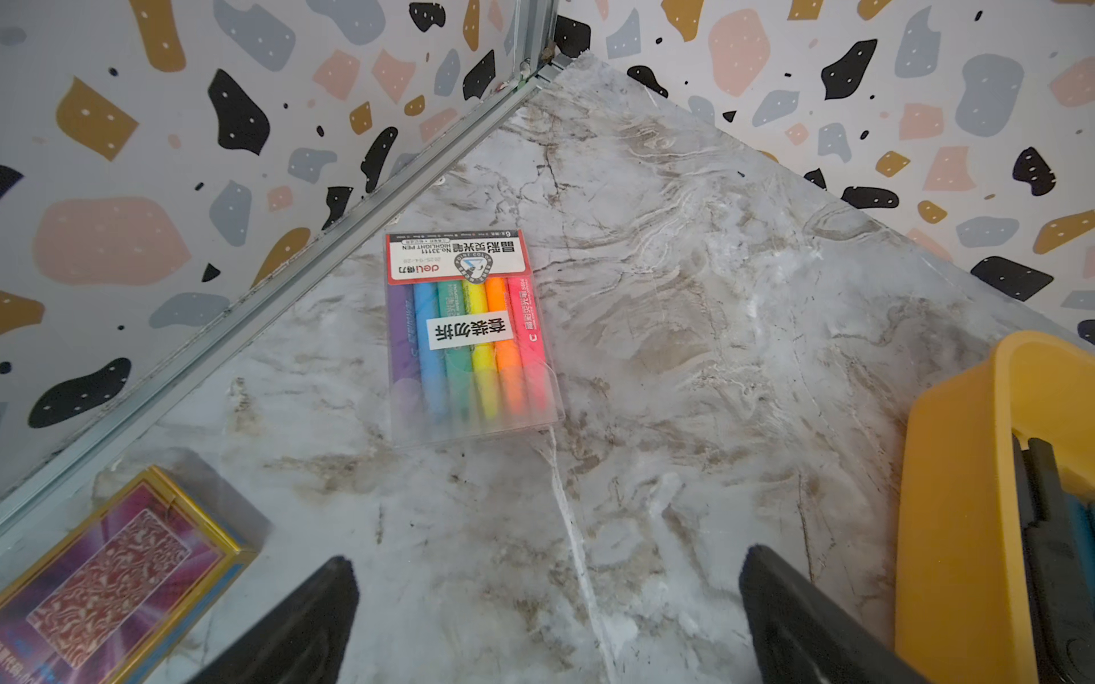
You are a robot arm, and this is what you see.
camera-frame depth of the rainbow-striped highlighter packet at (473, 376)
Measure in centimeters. 22.2 cm
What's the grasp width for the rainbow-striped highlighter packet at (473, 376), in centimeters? 9.2 cm
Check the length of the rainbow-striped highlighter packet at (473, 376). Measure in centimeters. 12.9 cm
